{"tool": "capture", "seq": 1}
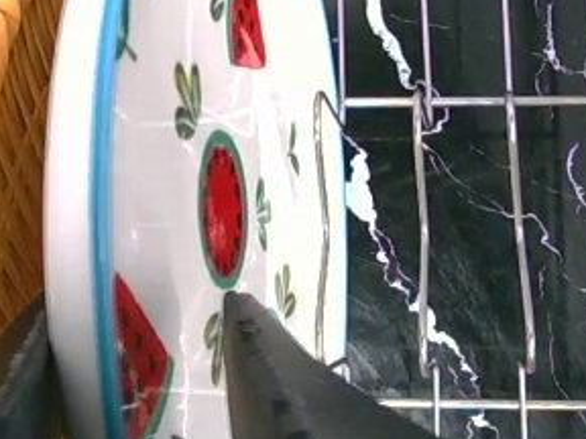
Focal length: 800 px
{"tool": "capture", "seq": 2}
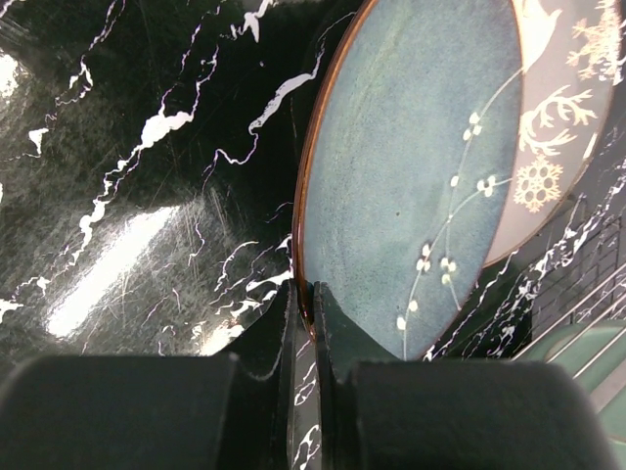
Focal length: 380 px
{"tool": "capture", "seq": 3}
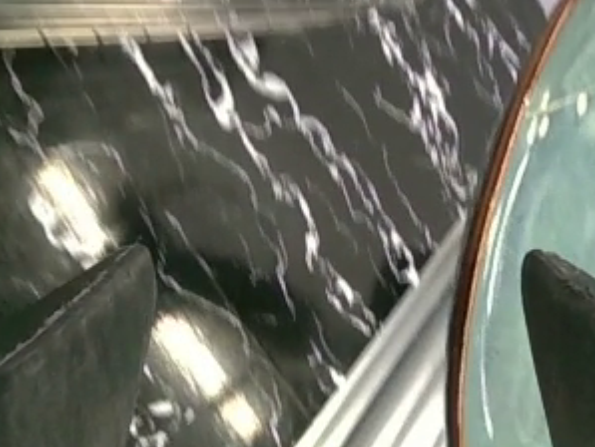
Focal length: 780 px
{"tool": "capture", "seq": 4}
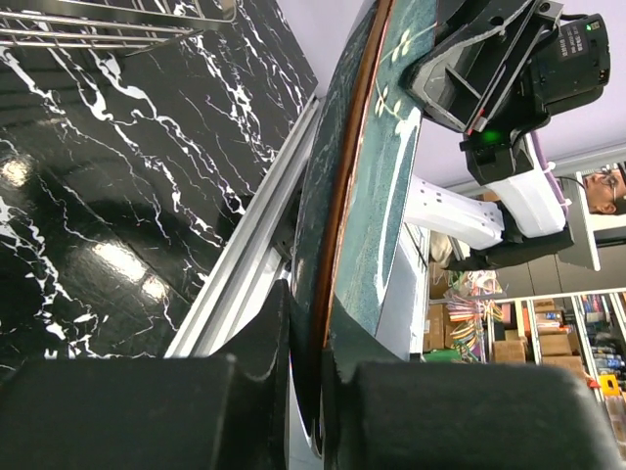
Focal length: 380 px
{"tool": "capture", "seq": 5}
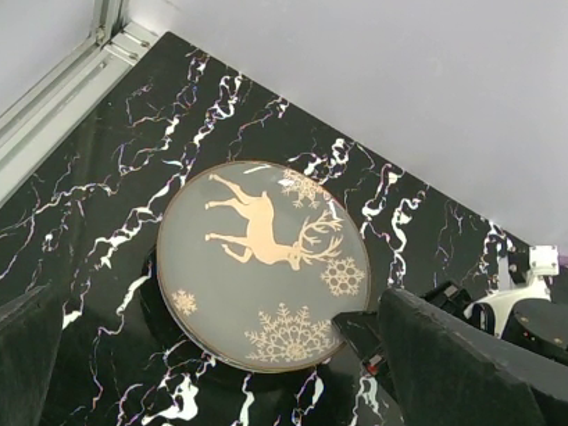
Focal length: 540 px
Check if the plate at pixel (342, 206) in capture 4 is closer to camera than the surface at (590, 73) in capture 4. Yes
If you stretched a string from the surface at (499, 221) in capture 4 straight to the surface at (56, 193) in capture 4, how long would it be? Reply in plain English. Straight-line distance, the surface at (499, 221) in capture 4 to the surface at (56, 193) in capture 4: 0.547 metres.
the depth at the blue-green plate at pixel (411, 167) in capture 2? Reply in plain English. The blue-green plate at pixel (411, 167) in capture 2 sits 0.196 metres from the camera.
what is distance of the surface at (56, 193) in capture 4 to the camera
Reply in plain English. Along the camera's viewing axis, the surface at (56, 193) in capture 4 is 0.286 metres out.
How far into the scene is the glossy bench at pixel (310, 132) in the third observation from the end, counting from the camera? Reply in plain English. The picture puts the glossy bench at pixel (310, 132) in the third observation from the end at a depth of 0.523 metres.
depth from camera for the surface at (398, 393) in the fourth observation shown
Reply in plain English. The camera sees the surface at (398, 393) in the fourth observation shown at a depth of 0.039 metres.
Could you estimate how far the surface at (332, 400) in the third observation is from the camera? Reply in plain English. The surface at (332, 400) in the third observation appears at a camera distance of 0.488 metres.
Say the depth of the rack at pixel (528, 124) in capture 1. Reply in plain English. In camera coordinates, the rack at pixel (528, 124) in capture 1 has a depth of 0.331 metres.
